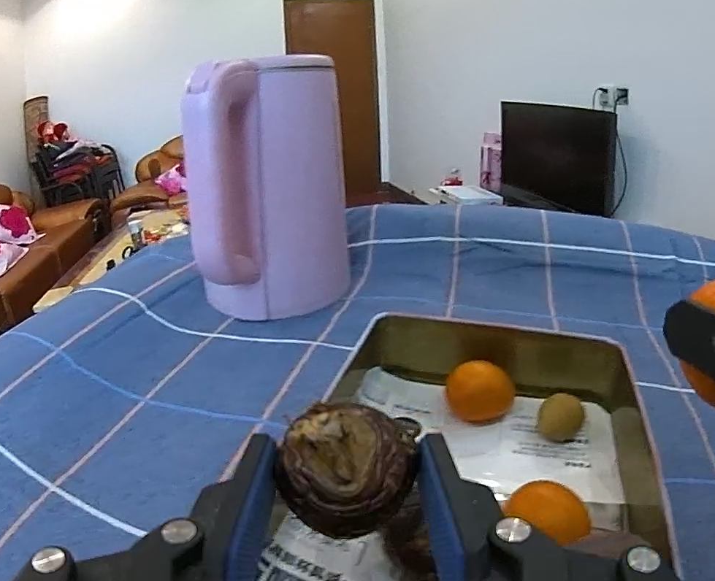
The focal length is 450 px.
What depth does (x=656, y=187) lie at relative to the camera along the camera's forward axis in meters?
1.335

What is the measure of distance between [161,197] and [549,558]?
330.3 cm

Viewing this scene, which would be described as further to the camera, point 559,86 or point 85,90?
point 85,90

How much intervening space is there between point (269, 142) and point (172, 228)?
1.755m

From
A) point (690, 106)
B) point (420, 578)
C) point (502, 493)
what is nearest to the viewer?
point (420, 578)

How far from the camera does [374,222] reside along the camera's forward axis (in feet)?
1.526

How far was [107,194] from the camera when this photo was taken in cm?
337.9

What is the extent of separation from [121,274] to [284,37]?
4.062 meters

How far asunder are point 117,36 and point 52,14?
823 millimetres

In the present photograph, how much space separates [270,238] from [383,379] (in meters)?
0.144

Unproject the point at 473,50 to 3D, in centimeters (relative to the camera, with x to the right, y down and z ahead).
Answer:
(71.6, -149.6, 241.6)

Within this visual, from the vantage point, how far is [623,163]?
1470mm

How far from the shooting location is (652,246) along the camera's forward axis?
37.5 centimetres

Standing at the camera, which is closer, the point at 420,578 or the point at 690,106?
the point at 420,578

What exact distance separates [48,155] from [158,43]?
55.51 inches

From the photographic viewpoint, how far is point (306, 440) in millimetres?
106

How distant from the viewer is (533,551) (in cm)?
6.5

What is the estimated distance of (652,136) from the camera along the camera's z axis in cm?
130.0

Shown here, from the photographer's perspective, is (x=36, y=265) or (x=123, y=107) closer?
(x=36, y=265)

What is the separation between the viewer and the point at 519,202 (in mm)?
1959

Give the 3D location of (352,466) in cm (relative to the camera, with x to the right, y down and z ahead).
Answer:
(-0.1, 4.2, 10.1)

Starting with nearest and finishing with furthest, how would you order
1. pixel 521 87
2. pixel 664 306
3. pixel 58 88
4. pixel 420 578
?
pixel 420 578 < pixel 664 306 < pixel 521 87 < pixel 58 88

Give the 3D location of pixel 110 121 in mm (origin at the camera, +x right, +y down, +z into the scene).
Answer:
(-2263, -1629, 3493)
